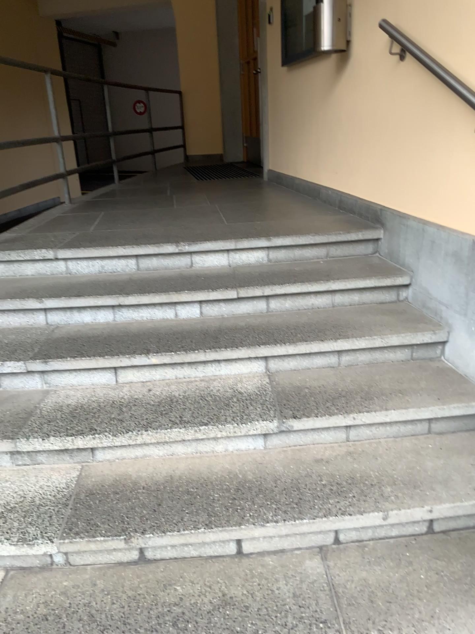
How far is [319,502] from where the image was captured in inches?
64.1

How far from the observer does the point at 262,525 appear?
5.18 ft

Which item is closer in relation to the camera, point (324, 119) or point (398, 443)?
point (398, 443)

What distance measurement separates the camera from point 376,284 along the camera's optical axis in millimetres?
2354

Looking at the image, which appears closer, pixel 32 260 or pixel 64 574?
pixel 64 574

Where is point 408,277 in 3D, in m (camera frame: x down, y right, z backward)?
(-0.15, 0.78, -2.39)

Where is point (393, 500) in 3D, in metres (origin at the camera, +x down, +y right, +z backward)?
(0.59, 0.49, -1.63)

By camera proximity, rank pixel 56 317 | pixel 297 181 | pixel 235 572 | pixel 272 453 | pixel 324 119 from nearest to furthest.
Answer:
pixel 235 572 → pixel 272 453 → pixel 56 317 → pixel 324 119 → pixel 297 181

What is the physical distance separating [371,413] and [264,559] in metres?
0.61

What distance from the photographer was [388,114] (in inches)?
99.0

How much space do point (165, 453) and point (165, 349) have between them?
435 millimetres

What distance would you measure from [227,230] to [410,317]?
3.36ft

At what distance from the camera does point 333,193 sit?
3410 millimetres

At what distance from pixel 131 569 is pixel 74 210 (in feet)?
8.21

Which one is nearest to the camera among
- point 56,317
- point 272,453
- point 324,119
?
point 272,453

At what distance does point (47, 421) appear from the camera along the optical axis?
192 centimetres

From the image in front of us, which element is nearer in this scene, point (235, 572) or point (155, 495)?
point (235, 572)

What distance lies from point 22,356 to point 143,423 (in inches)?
24.6

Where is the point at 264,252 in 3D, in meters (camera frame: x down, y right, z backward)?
(-0.28, 0.14, -2.60)

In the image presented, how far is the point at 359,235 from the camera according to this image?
268cm

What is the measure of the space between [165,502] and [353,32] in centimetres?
251

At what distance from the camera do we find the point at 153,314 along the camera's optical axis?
2.37 metres

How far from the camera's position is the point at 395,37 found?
2.38 m
